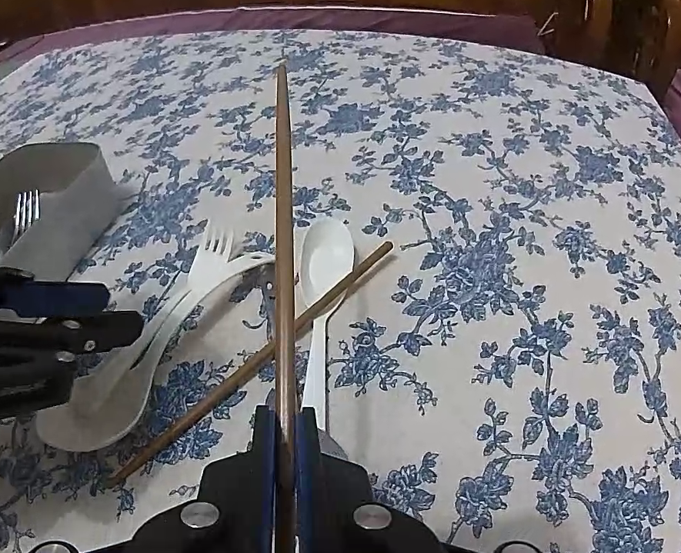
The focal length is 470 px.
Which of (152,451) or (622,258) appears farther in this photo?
(622,258)

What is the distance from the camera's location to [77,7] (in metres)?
1.323

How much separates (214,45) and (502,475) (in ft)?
2.123

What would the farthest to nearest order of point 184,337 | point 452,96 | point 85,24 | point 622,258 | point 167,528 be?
point 85,24
point 452,96
point 622,258
point 184,337
point 167,528

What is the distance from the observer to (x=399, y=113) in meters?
0.433

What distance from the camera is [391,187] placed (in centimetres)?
35.0

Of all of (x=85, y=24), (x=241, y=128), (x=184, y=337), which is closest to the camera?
(x=184, y=337)

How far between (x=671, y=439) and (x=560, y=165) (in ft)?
0.821

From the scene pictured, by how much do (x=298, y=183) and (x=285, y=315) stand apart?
238 millimetres

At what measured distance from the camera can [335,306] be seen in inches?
10.55

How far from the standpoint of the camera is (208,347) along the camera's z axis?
254 millimetres

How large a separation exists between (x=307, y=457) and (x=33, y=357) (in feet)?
0.347

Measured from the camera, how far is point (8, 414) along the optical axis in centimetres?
12.1

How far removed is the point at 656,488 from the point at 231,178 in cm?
35.9

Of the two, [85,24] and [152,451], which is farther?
[85,24]

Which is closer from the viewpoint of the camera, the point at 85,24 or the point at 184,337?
the point at 184,337

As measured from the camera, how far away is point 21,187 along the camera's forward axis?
1.151 feet

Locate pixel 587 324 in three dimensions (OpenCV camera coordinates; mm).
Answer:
(150, 26, 258)

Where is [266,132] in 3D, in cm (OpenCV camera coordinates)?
(-6.5, -13.2, 41.6)

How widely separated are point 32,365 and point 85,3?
1746mm

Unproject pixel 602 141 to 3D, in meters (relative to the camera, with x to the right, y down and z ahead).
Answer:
(0.264, -0.137, 0.409)

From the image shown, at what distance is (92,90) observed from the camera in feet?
1.792

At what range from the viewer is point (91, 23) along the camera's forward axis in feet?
4.424
